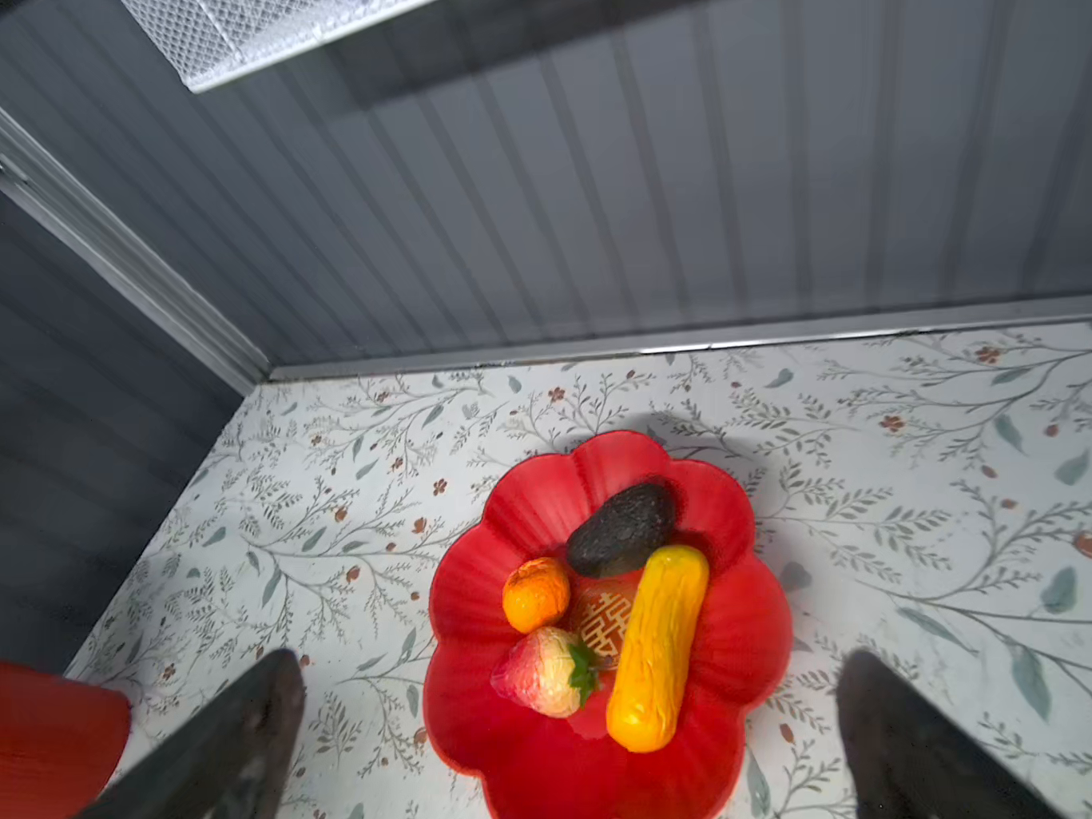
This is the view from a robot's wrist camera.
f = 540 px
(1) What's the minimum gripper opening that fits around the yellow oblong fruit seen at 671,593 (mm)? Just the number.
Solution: 42
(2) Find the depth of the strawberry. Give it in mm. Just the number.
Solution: 341
